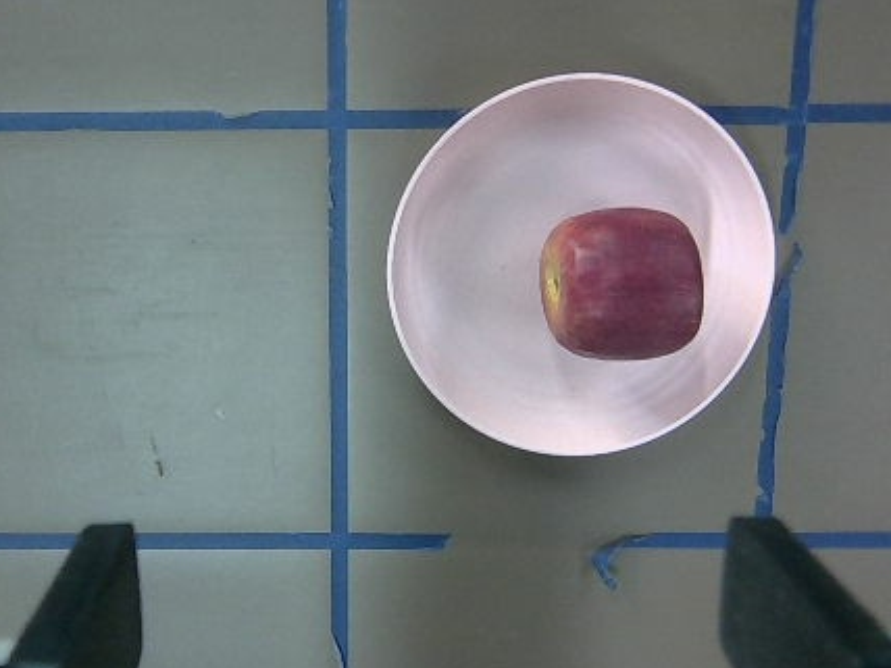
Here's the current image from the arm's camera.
To move the apple closer to the middle of the picture, which way would it have to go, right or left? left
To get rid of the apple with a single half-width crop, which side should I cut away, right or left? right
